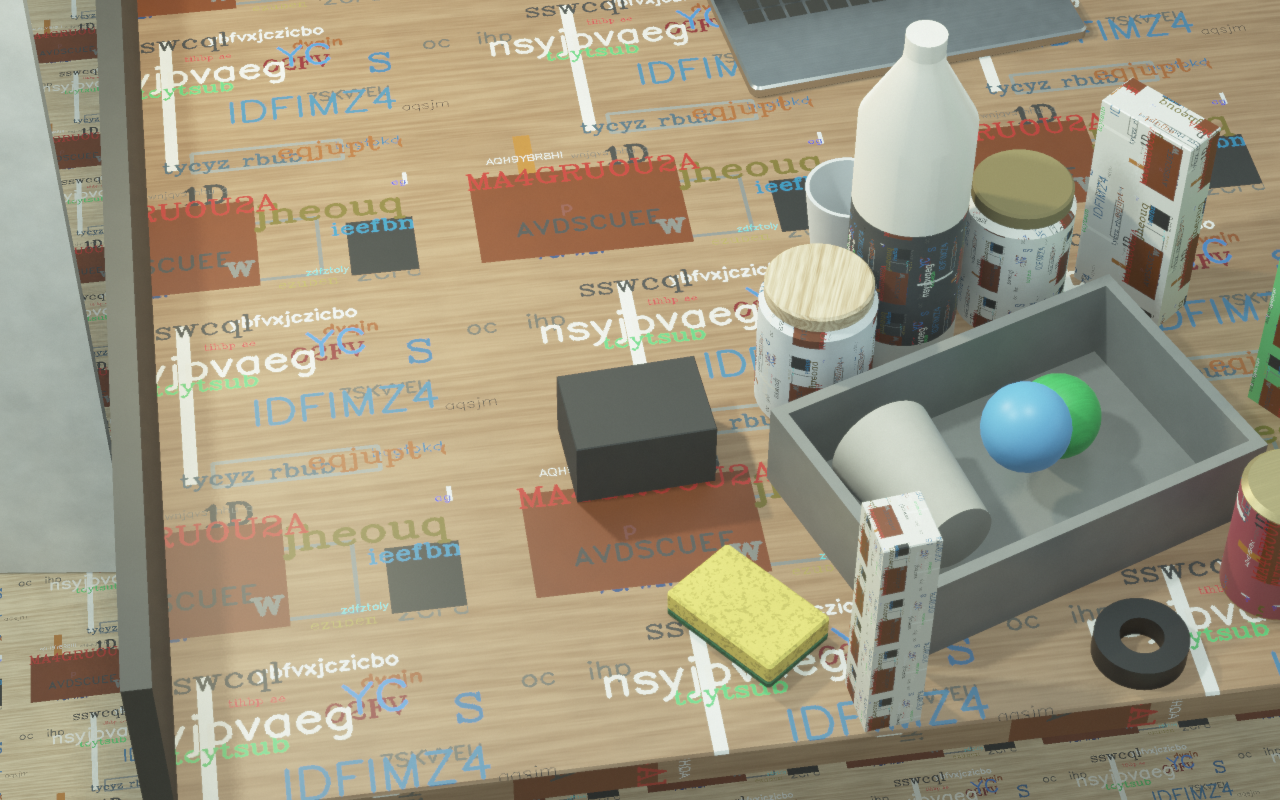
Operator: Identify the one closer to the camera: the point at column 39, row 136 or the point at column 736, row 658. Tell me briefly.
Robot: The point at column 736, row 658 is nearer.
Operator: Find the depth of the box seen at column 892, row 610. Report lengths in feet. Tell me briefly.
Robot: 6.2 feet or so.
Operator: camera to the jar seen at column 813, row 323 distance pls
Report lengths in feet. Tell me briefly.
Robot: Depth: 6.9 feet.
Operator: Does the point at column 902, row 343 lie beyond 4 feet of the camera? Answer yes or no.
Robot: yes
